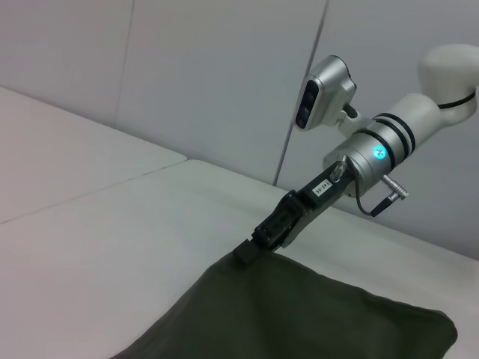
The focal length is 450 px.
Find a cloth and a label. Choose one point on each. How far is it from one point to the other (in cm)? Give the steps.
Cloth: at (270, 308), depth: about 45.5 cm
Label: at (325, 185), depth: about 46.9 cm
Difference in the image plane: about 13.6 cm
Depth difference = 46.9 - 45.5 = 1.4 cm
Distance = sqrt(difference in the image plane^2 + depth difference^2) = sqrt(13.6^2 + 1.4^2) = 13.7 cm
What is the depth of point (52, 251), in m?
0.465
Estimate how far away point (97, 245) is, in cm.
49.7
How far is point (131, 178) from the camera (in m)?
0.708
